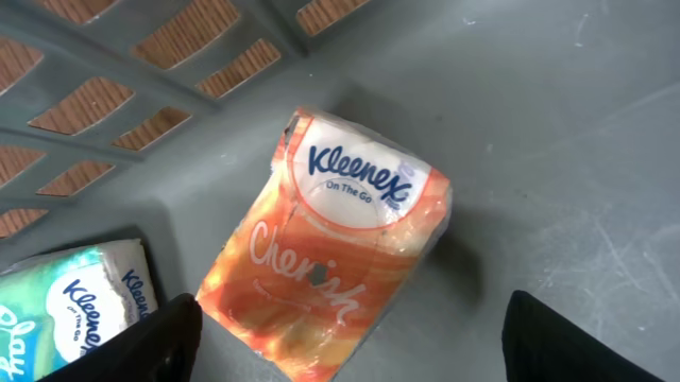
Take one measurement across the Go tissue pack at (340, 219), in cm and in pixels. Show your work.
Actual size: about 6.8 cm
Edge pixels: (261, 354), (387, 141)
Size in the image = sqrt((387 - 261)^2 + (354 - 141)^2) = 247 px
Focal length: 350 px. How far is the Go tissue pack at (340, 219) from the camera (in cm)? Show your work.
Depth = focal length * actual size / size in the image = 350 * 6.8 / 247 = 9.6 cm
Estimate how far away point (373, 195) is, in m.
0.088
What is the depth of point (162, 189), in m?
0.143
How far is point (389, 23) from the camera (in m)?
0.117
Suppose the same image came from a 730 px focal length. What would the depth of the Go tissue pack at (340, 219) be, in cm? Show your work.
Depth = focal length * actual size / size in the image = 730 * 6.8 / 247 = 20.1 cm
